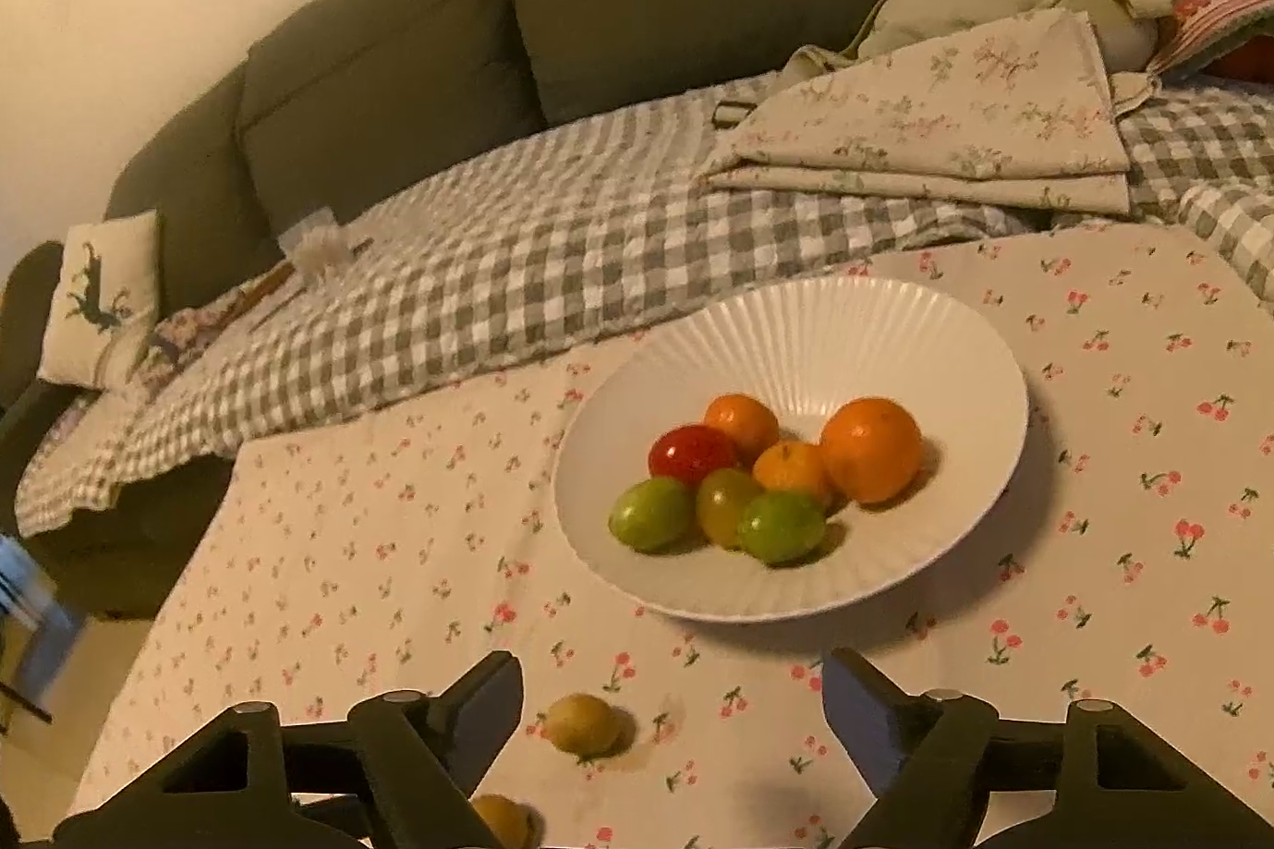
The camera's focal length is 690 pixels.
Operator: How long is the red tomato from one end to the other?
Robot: 3.7 centimetres
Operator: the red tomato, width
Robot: 2.5 centimetres
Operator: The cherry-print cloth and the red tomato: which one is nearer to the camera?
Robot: the cherry-print cloth
